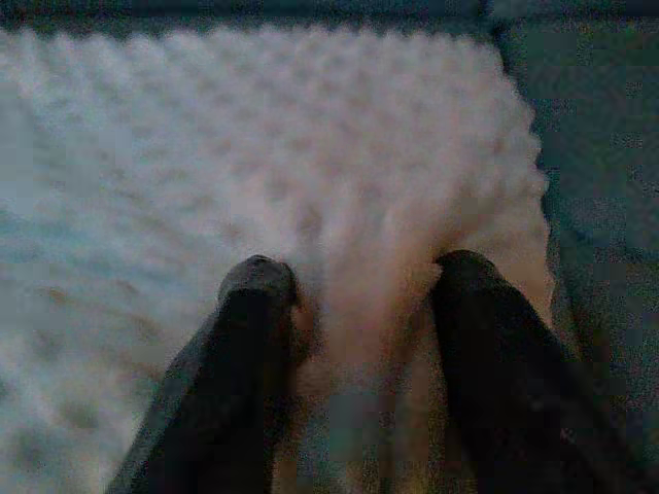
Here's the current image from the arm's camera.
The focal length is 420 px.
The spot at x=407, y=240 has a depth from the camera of 0.091 metres.
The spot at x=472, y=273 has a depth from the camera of 0.079 metres.
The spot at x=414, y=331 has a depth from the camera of 0.083 metres.
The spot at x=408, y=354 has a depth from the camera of 0.081 metres.
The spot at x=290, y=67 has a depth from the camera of 0.171 metres.
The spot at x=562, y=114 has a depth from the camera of 0.267 metres.
